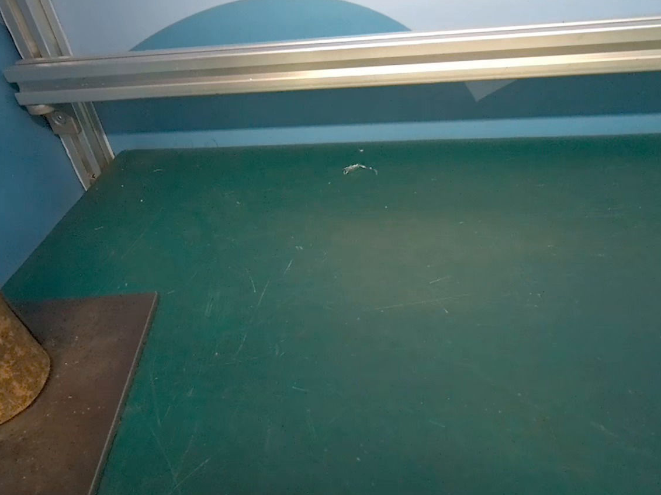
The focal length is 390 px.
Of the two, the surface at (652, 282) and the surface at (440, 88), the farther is the surface at (440, 88).
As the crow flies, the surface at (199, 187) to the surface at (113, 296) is 12.2 centimetres.
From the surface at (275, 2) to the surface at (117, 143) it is 21.5 centimetres.
